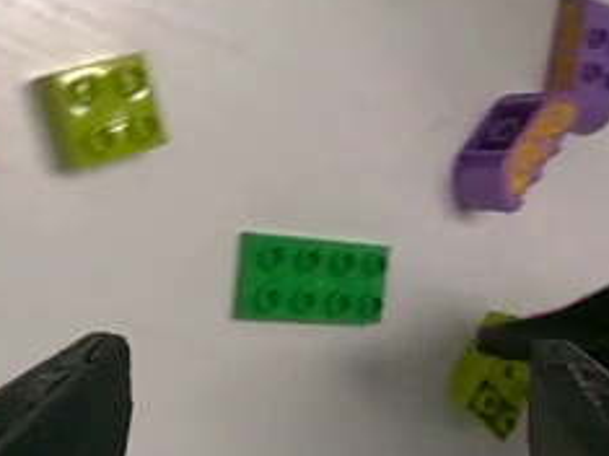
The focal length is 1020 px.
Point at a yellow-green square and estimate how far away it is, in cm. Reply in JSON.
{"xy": [102, 104], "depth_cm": 32.8}
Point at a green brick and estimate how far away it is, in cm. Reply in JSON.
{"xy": [291, 275], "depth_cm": 38.8}
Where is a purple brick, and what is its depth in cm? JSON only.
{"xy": [592, 29], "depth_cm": 45.5}
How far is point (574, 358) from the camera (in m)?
0.13
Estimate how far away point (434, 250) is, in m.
0.44
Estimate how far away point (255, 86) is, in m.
0.38
